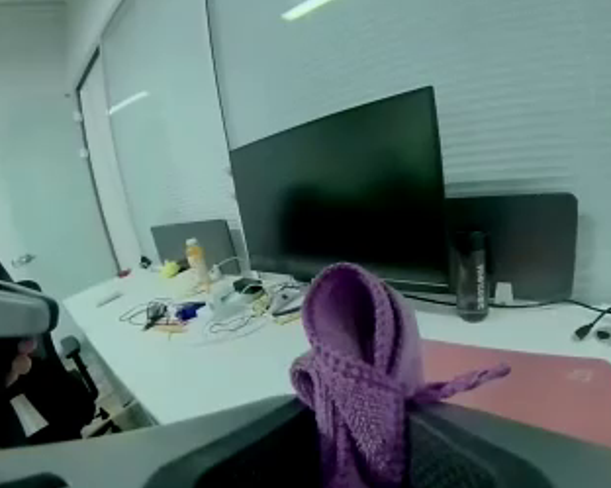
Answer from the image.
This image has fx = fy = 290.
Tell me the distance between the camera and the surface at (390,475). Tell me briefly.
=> Around 0.073 m.
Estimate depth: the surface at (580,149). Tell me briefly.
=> Roughly 0.426 m from the viewpoint.
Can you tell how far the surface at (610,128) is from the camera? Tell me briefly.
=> It's about 0.374 m away.
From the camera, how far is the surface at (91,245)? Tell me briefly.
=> Approximately 2.573 m.
